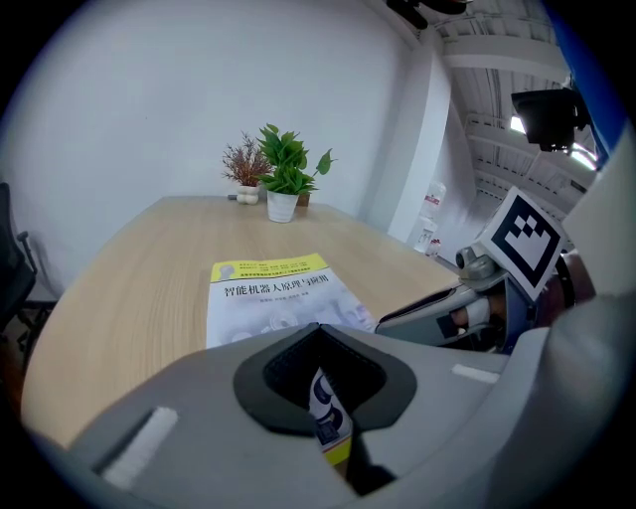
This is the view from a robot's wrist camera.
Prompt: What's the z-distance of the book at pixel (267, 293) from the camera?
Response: ~18.6 cm.

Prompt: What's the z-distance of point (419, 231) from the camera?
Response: ~161.4 cm.

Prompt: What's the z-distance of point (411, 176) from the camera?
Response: ~105.9 cm.

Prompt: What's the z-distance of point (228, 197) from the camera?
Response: ~66.5 cm.

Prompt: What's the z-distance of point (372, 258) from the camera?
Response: ~39.3 cm.

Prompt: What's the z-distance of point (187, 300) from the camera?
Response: ~15.4 cm.

